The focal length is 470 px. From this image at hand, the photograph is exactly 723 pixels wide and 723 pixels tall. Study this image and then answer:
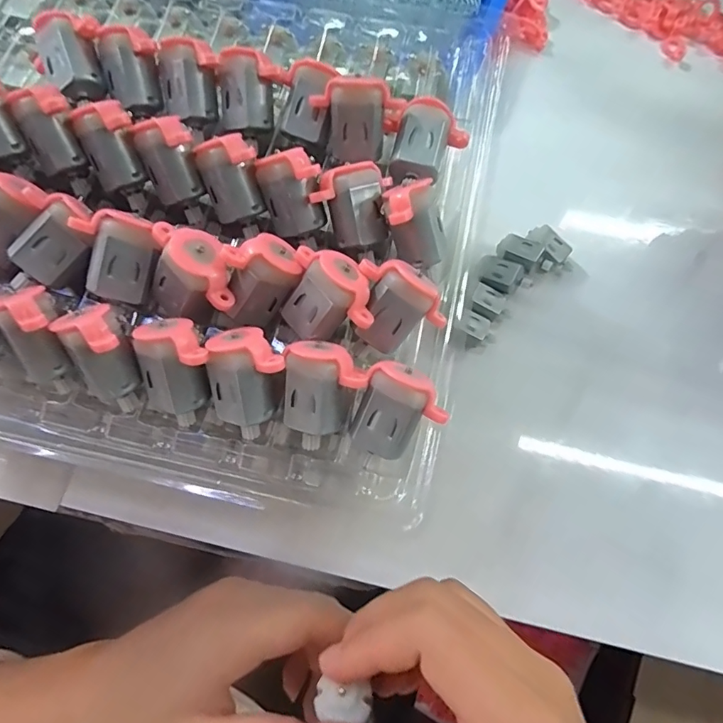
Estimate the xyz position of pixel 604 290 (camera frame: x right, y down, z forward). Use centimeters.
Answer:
(15.7, -4.5, 30.2)

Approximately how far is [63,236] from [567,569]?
284 millimetres

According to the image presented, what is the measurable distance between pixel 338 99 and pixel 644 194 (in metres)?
0.271

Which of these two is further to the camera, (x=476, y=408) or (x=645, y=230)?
(x=645, y=230)

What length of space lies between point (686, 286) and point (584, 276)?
68mm

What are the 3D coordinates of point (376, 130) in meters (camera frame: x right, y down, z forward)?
(0.005, -0.084, 0.170)

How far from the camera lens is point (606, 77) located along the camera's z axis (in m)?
0.359

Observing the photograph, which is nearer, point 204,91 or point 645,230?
point 204,91

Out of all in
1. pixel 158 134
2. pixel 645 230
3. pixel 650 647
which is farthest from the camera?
pixel 645 230

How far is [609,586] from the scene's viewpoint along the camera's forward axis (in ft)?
0.848

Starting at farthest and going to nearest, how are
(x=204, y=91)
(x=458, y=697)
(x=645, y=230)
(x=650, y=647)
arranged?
(x=645, y=230)
(x=650, y=647)
(x=204, y=91)
(x=458, y=697)

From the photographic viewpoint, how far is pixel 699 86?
1.176ft

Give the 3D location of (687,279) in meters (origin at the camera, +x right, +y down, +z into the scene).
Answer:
(0.215, -0.054, 0.308)

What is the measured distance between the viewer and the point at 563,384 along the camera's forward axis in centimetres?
28.3

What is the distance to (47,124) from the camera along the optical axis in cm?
16.0

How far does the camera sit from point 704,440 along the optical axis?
0.275 m

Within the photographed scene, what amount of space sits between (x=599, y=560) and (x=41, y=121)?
326mm

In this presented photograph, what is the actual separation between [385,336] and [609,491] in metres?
0.193

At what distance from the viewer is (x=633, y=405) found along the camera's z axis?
0.276 meters

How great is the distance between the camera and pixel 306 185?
15.9cm

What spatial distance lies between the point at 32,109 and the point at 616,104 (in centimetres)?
37.5

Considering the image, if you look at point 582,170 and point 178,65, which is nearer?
point 178,65

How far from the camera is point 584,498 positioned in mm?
268
